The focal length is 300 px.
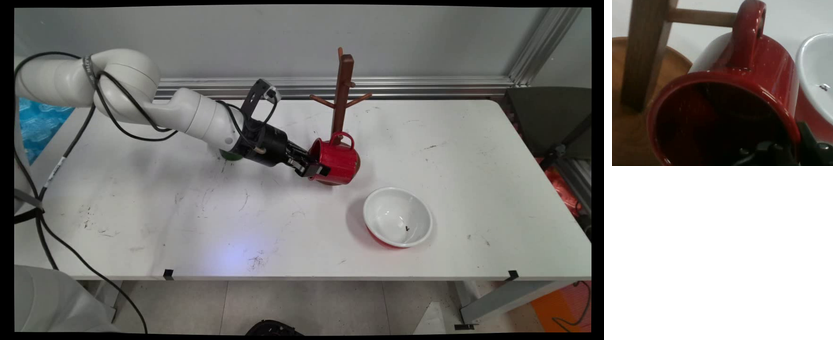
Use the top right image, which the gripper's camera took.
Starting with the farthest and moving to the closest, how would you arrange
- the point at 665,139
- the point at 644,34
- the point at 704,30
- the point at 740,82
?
the point at 704,30 > the point at 644,34 > the point at 665,139 > the point at 740,82

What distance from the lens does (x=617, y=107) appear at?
1.013 ft

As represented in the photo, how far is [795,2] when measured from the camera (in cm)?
52.3

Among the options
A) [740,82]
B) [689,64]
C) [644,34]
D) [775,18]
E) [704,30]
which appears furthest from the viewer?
[775,18]

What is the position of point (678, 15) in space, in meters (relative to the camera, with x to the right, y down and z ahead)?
(-0.029, -0.045, 0.205)

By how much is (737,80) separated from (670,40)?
25.8 centimetres

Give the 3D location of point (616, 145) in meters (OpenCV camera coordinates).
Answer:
(-0.097, 0.058, 0.289)

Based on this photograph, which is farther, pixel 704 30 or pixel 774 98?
pixel 704 30

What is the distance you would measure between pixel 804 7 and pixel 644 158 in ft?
1.230

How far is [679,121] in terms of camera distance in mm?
203

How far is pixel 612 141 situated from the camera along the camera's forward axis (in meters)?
0.290

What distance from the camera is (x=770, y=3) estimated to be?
0.498 metres

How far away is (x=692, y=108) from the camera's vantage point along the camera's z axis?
0.211 meters

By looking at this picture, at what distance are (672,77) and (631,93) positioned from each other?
0.070 metres

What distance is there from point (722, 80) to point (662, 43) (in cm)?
10.1

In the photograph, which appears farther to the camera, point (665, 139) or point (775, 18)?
point (775, 18)

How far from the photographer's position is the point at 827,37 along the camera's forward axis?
383 millimetres

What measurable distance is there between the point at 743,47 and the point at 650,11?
0.275 ft

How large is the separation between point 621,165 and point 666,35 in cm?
13.0

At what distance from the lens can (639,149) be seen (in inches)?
11.57

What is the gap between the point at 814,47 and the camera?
37.9 centimetres

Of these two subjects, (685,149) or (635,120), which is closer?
(685,149)

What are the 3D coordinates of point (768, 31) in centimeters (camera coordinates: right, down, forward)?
(6.9, -7.8, 45.8)
